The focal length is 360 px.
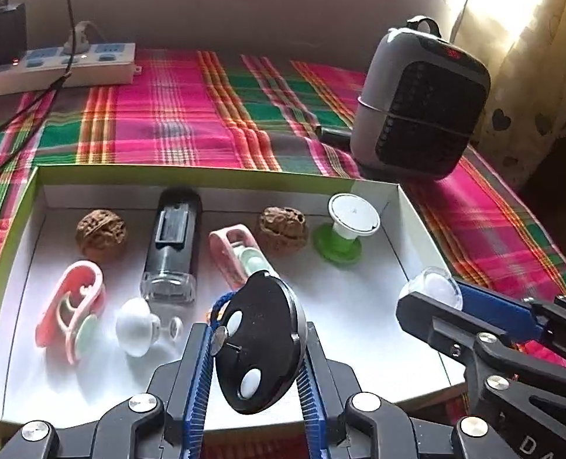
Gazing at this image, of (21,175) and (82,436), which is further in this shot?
(21,175)

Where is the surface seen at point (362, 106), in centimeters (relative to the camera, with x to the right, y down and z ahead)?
(6.8, -10.3, 28.7)

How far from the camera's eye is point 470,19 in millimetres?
555

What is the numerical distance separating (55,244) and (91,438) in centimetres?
15.0

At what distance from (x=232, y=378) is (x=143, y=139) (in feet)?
0.733

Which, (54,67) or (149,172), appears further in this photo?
(54,67)

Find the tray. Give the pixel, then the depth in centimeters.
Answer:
[418, 230], 22.6 centimeters

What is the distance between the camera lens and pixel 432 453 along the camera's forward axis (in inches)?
2.53

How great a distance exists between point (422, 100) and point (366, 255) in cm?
13.8

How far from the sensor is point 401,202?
0.801 feet

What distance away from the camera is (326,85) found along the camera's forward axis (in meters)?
0.462

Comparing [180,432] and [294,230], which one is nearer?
[180,432]

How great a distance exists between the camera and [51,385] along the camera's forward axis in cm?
12.6

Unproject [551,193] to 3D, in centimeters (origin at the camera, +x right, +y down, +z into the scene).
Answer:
(78.6, -11.0, 83.4)

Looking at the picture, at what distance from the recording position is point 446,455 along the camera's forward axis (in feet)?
0.207

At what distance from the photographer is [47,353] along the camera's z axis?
0.135 m

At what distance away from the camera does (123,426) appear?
6.5 centimetres

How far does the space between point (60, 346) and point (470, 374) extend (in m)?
0.172
